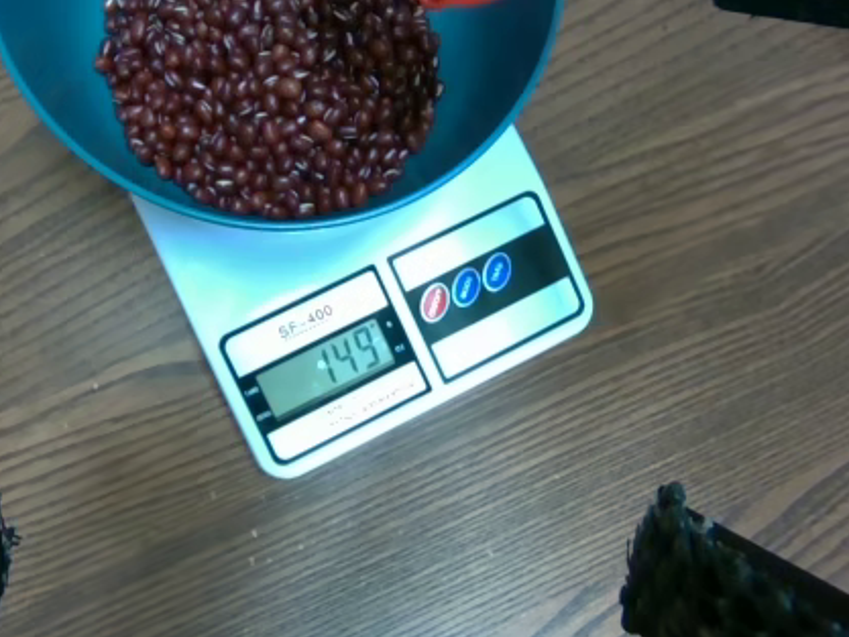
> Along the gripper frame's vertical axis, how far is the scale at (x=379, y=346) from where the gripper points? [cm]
down 6.0
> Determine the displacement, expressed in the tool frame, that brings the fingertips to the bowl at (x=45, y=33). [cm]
left 8.8; up 5.7; forward 14.9
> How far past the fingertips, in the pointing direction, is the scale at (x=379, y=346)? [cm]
15.6
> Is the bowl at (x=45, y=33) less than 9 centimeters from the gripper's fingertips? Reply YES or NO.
NO
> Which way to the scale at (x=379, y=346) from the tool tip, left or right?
right
